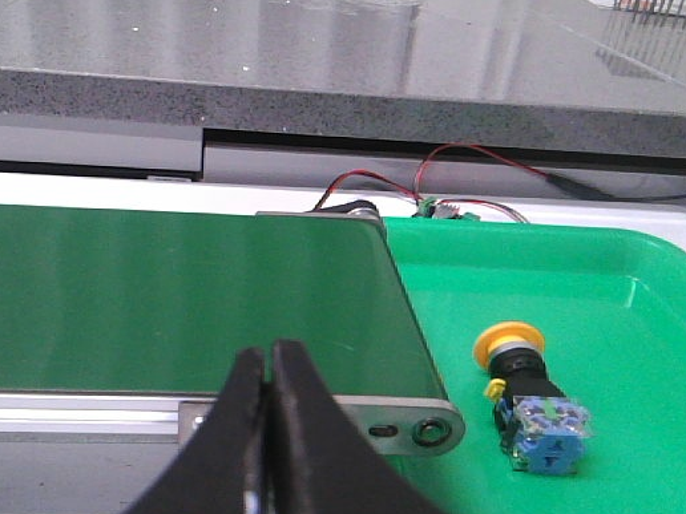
> In this photo, which way must the button at [528, 396] travel vertically to reach the green tray at [628, 299]: up or down?
up
> Picture the gripper moving 8.8 centimetres forward the way it points: would its fingertips end up past the button at [528, 396]? Write 1 for yes and 0 for no.
0
> If we want the gripper closer to the green tray at [628, 299], do we nudge it right or left?
right
> gripper needs to avoid the button at [528, 396] — move left or right?
left
